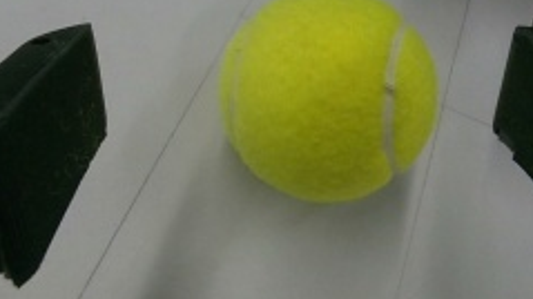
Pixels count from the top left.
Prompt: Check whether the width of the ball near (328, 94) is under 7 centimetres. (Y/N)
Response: Y

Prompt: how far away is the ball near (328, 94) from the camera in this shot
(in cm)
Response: Roughly 12.2 centimetres

